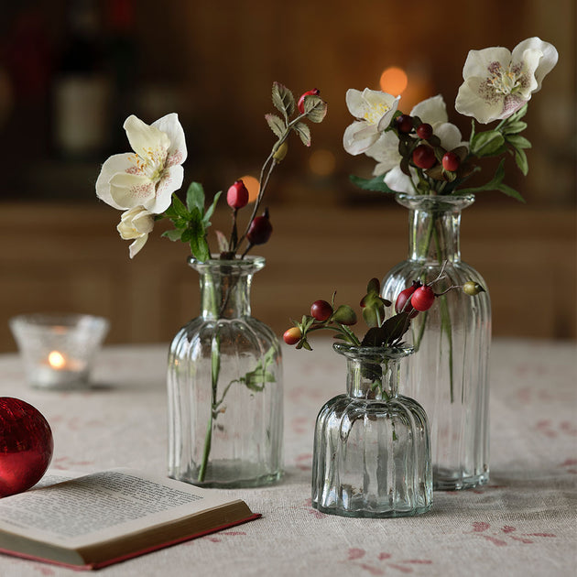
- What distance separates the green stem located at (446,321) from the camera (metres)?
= 0.955
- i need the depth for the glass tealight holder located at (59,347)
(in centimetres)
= 127.6
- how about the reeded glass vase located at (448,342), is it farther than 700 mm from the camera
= Yep.
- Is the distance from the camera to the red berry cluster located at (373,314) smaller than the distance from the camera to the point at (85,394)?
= Yep.
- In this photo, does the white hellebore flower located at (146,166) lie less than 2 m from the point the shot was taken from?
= Yep.
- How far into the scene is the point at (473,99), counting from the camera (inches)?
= 36.2
